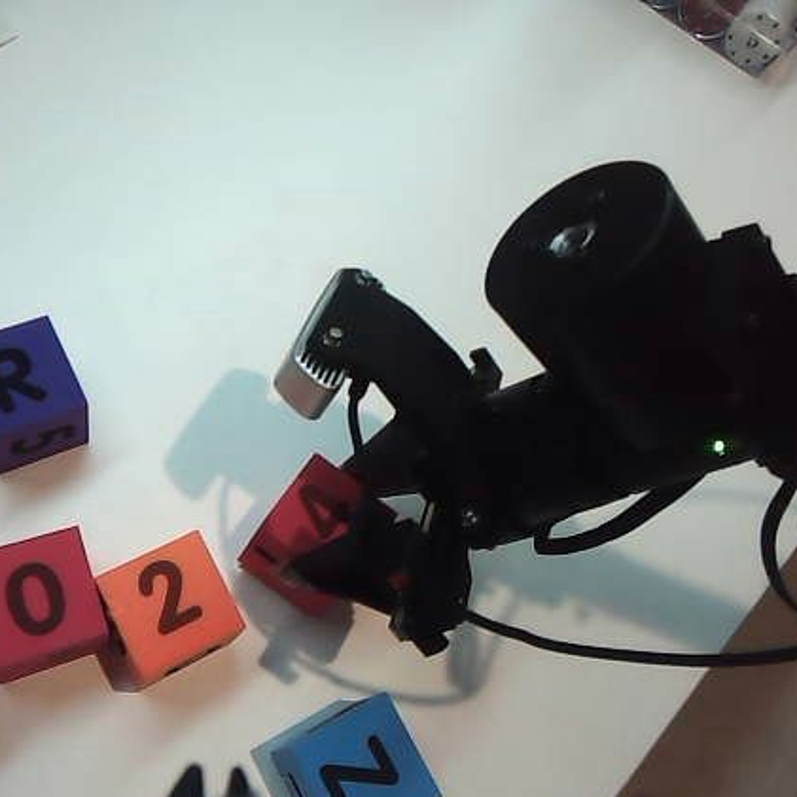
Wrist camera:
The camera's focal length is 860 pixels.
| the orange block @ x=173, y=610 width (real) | 2.1 inches. |
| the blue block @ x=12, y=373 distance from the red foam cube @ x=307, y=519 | 6.0 inches. |
